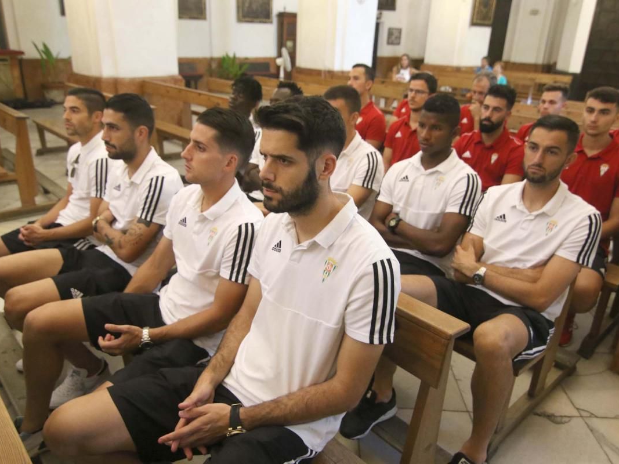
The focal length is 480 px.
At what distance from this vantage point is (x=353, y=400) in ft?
4.54

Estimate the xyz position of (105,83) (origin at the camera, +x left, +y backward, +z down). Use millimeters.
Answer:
(2699, -6272, -1966)

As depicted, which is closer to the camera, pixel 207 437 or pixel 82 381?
pixel 207 437

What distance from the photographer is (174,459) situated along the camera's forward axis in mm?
1532

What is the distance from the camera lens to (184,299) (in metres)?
1.97

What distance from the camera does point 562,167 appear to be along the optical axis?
216cm

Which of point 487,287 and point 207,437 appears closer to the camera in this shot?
point 207,437

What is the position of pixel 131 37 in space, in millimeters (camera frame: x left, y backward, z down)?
(2353, -6295, -2579)

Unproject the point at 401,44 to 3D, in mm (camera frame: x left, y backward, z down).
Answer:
(-2892, -15074, -5906)

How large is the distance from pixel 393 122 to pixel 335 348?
3.30 meters

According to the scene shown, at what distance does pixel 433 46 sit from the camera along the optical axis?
13.2 m

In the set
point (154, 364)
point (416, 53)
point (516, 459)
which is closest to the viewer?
point (154, 364)

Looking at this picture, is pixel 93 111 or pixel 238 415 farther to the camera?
pixel 93 111

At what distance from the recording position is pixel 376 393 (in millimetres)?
2224

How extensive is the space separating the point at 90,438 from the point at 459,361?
205cm

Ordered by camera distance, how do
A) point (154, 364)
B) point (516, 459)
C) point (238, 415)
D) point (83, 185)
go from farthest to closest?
1. point (83, 185)
2. point (516, 459)
3. point (154, 364)
4. point (238, 415)

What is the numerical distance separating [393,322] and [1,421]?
1.07m

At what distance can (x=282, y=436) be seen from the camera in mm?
1370

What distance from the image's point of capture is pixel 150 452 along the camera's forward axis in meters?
1.53

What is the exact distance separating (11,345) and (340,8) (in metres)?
7.60

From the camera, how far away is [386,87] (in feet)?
21.6

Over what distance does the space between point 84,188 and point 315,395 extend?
2219 mm

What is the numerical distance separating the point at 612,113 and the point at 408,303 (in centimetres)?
253
